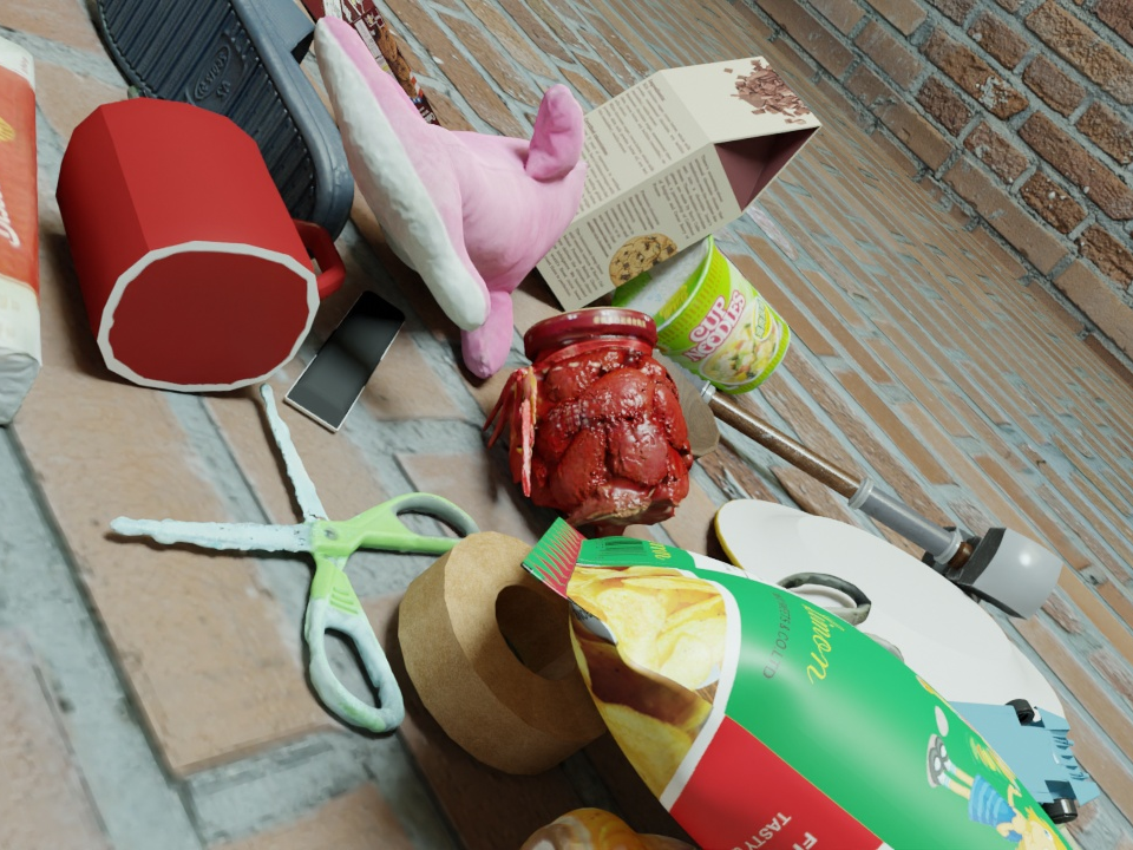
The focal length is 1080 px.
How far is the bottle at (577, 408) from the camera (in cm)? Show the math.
Edges: (602, 306), (600, 536)
True size parallel to the image plane ≈ 11.6 cm
Size in pixels = sqrt((602 - 600)^2 + (536 - 306)^2) = 230 px
Depth = focal length * true size / size in pixels = 1080 * 11.6 / 230 = 54.5 cm
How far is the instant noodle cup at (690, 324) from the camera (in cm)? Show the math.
Edges: (653, 266), (758, 386)
True size parallel to the image plane ≈ 11.7 cm
Size in pixels = sqrt((758 - 653)^2 + (386 - 266)^2) = 159 px
Depth = focal length * true size / size in pixels = 1080 * 11.7 / 159 = 79.5 cm
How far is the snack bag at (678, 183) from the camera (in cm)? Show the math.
Edges: (537, 271), (808, 109)
True size parallel to the image plane ≈ 21.7 cm
Size in pixels = sqrt((808 - 537)^2 + (271 - 109)^2) = 316 px
Depth = focal length * true size / size in pixels = 1080 * 21.7 / 316 = 74.2 cm
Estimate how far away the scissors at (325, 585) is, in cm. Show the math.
Edges: (122, 517), (384, 732)
True size parallel to the image plane ≈ 13.5 cm
Size in pixels = sqrt((384 - 122)^2 + (732 - 517)^2) = 339 px
Depth = focal length * true size / size in pixels = 1080 * 13.5 / 339 = 43.0 cm
